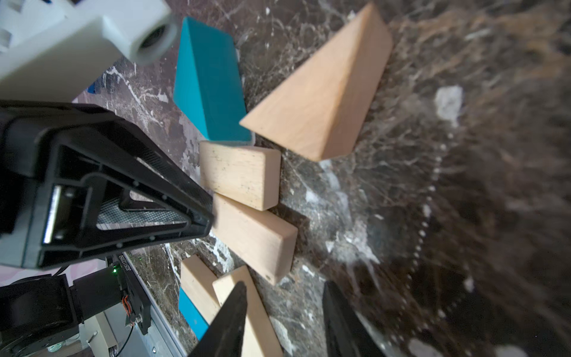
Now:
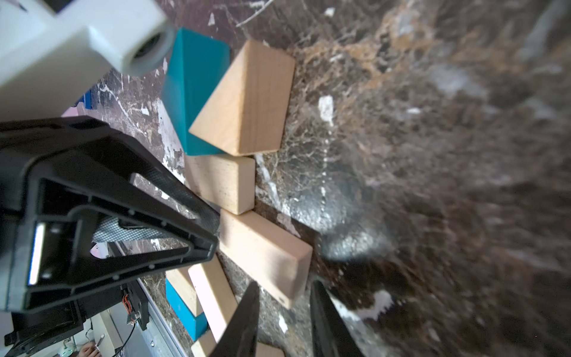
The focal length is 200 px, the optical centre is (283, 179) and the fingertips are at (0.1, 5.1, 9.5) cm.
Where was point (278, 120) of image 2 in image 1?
[360, 115]
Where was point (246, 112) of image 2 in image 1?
[342, 106]
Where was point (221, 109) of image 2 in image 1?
[302, 99]
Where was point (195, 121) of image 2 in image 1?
[252, 112]
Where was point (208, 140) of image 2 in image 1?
[269, 137]
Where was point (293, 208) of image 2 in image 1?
[373, 228]
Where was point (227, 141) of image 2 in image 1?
[306, 141]
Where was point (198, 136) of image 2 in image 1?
[253, 130]
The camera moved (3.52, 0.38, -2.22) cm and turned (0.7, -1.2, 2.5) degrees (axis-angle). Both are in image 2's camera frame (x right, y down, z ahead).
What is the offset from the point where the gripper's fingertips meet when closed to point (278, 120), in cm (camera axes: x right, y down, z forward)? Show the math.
Match in image 1: (360, 115)
Lens distortion: small
Without the rotation = (360, 115) rotated by (-0.7, 1.2, -2.5) degrees = (362, 114)
Disparity in x = 362 - 278 = 84 px
Pixels from centre = 362 - 283 = 79 px
Depth = (focal length × move right - pixels from centre × move ahead) / disparity = (200 × 3.52 - 79 × (-2.22)) / 84 = (704 - (-175.38)) / 84 = 879.38 / 84 = 10.5 cm
Right of the camera ≈ -0.3 cm
Down from the camera ≈ -2.9 cm
Offset = (right, down, depth) - fingertips = (-0.3, -2.9, 10.5) - (0.1, 5.1, 9.5) = (-0.4, -8.0, 1.0) cm
Would the fingertips close on that exact spot? no
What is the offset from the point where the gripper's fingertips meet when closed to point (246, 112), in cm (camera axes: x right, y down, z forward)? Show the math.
Match in image 1: (342, 106)
Lens distortion: small
Without the rotation = (342, 106) rotated by (-0.7, 1.2, -2.5) degrees = (343, 106)
Disparity in x = 343 - 246 = 97 px
Pixels from centre = 343 - 283 = 60 px
Depth = (focal length × move right - pixels from centre × move ahead) / disparity = (200 × 3.52 - 60 × (-2.22)) / 97 = (704 - (-133.2)) / 97 = 837.2 / 97 = 8.6 cm
Right of the camera ≈ -1.6 cm
Down from the camera ≈ -2.7 cm
Offset = (right, down, depth) - fingertips = (-1.6, -2.7, 8.6) - (0.1, 5.1, 9.5) = (-1.7, -7.8, -0.9) cm
Would the fingertips close on that exact spot? no
